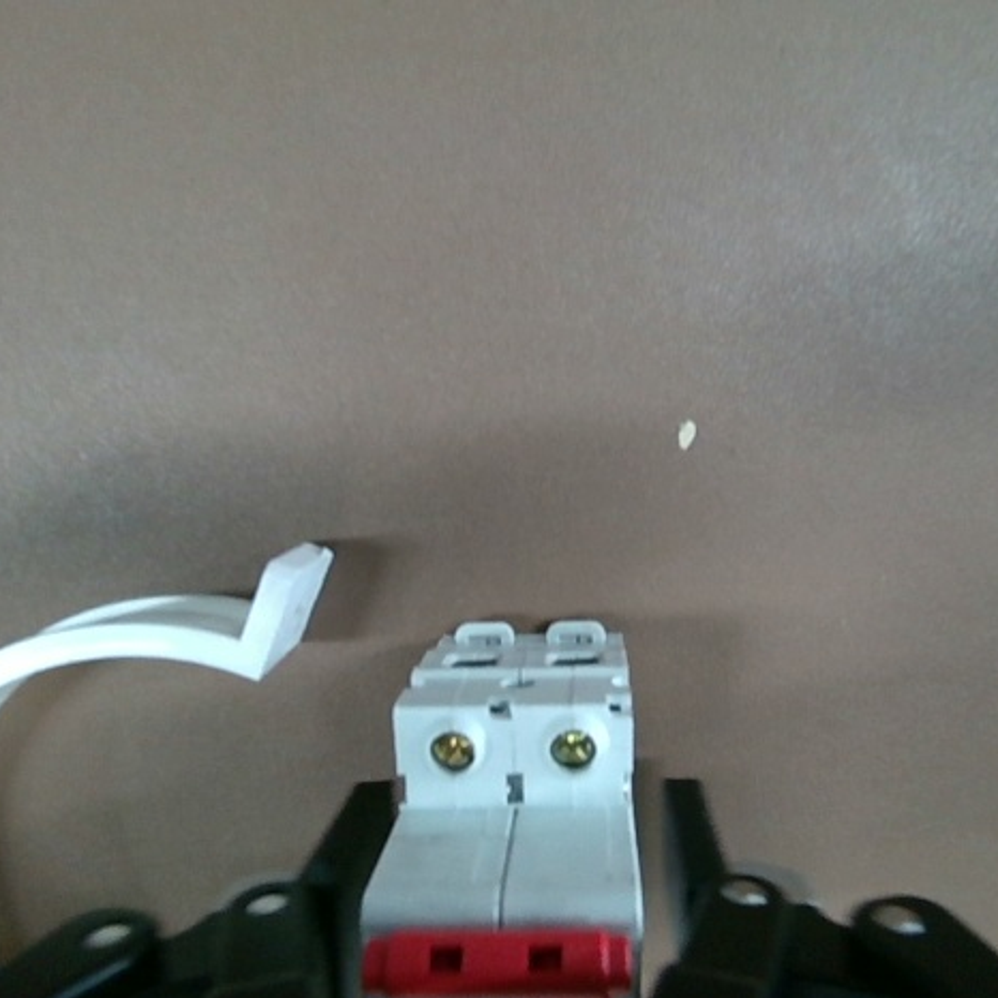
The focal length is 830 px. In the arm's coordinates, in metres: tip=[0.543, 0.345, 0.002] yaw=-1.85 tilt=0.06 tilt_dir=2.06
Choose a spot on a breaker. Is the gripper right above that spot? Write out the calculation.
Breaker: at (502, 904)
Going straight down, the gripper lands at: (528, 810)
Error right in the picture ≈ 0.003 m
Error up in the picture ≈ 0.021 m (measured in the arm's xy plane; from this camera angle, the point appears below the landing spot)
Picture right, in the arm's axes = (cos(yaw), sin(yaw)) = (cos(-1.85), sin(-1.85)) = (-0.276, -0.961)
Picture up, in the arm's axes = (-sin(yaw), cos(yaw)) = (0.961, -0.276)
Move = error right × picture right + error up × picture up = 0.003 × (-0.276, -0.961) + 0.021 × (0.961, -0.276) = (0.019, -0.009) m
Target = tip + move = (0.543, 0.345) + (0.019, -0.009) = (0.562, 0.336) m
Length of the move = √(0.019² + (-0.009)²) = 0.021 m
Lined up (within 0.02 m)? 0.021 ≥ 0.02, so no
